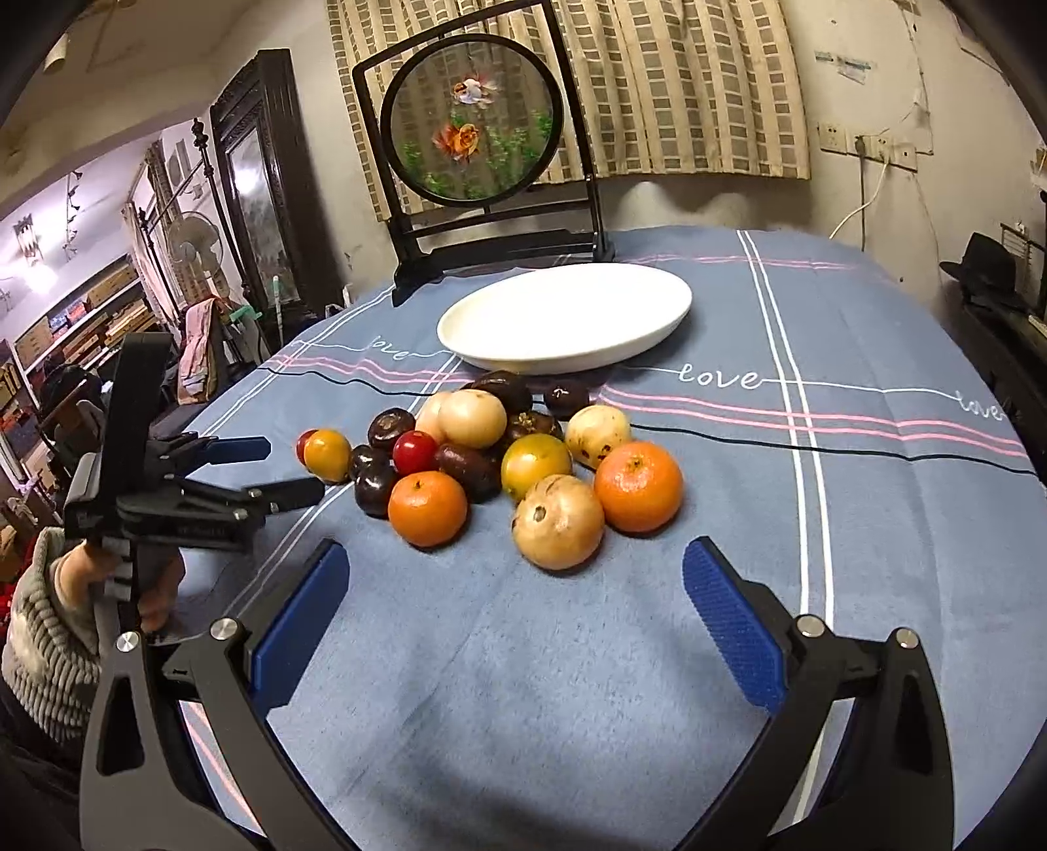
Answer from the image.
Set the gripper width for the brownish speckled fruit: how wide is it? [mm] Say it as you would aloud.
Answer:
Forty-four millimetres.
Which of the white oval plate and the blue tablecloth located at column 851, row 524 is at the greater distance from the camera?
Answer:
The white oval plate.
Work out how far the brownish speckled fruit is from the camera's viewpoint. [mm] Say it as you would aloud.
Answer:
One hundred seventy-five millimetres.
